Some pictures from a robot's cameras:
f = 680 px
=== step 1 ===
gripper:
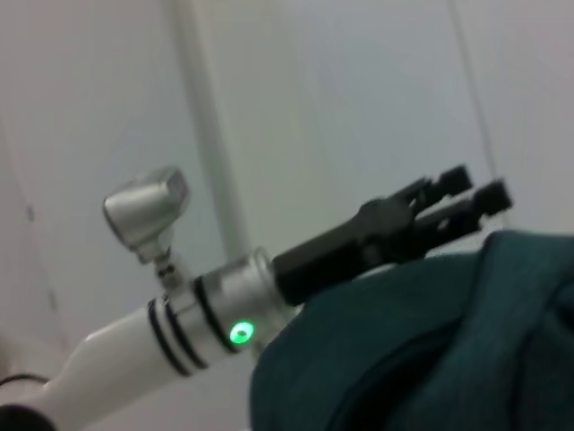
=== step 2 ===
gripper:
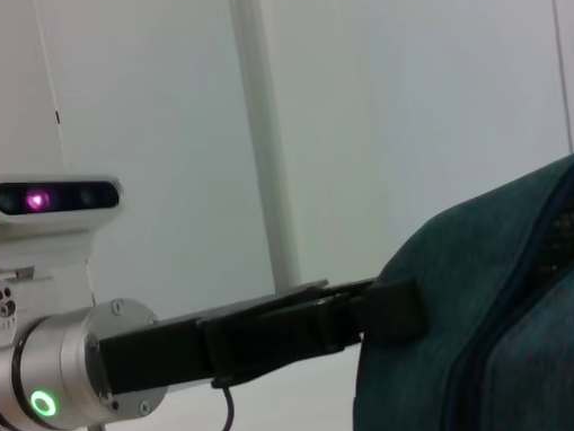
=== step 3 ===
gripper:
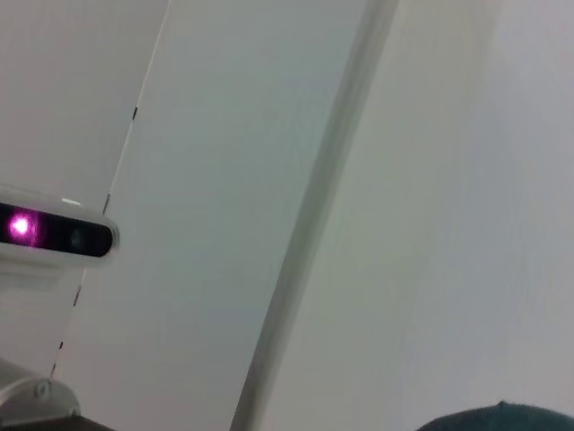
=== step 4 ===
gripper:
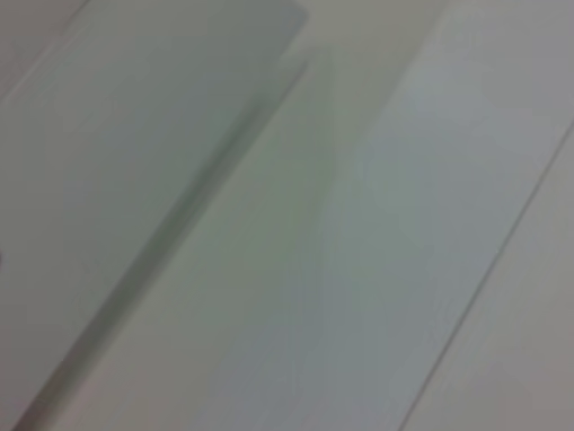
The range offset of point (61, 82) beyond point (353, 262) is 38 centimetres.
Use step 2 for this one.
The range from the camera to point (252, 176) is 114 centimetres.
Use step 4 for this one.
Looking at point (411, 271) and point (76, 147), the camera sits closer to point (411, 271).
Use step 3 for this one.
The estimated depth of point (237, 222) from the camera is 111 centimetres.
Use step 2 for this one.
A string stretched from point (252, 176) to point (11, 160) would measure 39 centimetres.
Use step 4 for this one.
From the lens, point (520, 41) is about 80 centimetres away.
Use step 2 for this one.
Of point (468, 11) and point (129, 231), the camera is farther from point (129, 231).
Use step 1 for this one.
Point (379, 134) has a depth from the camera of 83 centimetres.
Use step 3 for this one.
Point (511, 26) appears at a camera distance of 80 centimetres.
